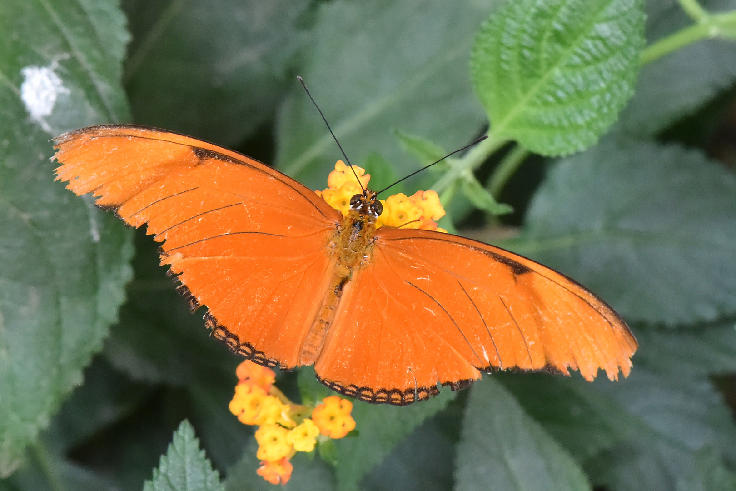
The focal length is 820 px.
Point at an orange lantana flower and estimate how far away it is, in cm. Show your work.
Position in the image: (281, 421)
Edge pixels: (237, 373), (313, 449)
Size in pixels = sqrt((313 - 237)^2 + (449 - 373)^2) = 107 px
Physical size: about 1.6 cm
Distance from the camera = focal length * physical size / size in pixels = 820 * 1.6 / 107 = 12.3 cm
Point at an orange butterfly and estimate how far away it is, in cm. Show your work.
Position in the image: (338, 275)
Edge pixels: (60, 169), (625, 373)
Size in pixels = sqrt((625 - 60)^2 + (373 - 169)^2) = 601 px
Physical size: about 8.4 cm
Distance from the camera = focal length * physical size / size in pixels = 820 * 8.4 / 601 = 11.5 cm
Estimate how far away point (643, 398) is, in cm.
15.9
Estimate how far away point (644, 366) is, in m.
0.16
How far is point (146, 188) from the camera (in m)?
0.11
